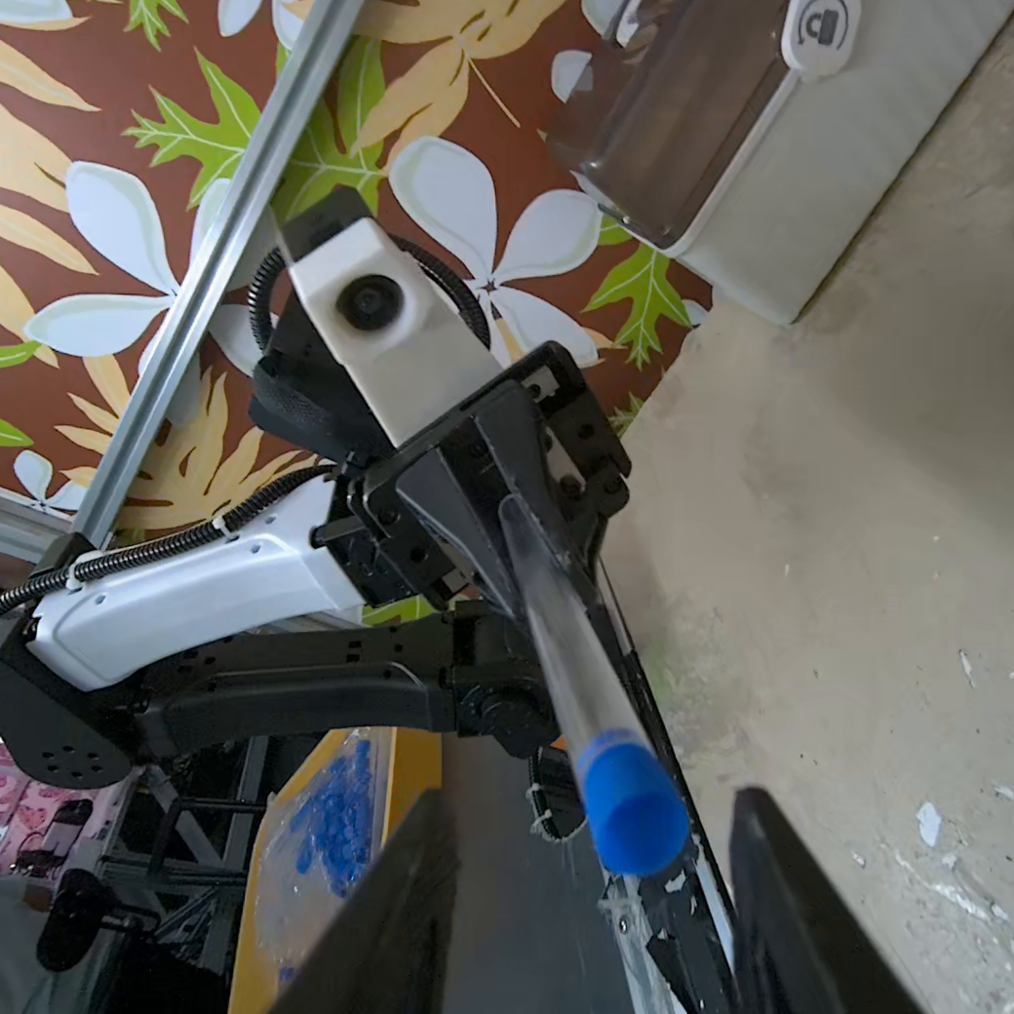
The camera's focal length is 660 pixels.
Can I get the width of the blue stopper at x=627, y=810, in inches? 0.5 in
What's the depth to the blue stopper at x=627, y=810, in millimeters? 88 mm
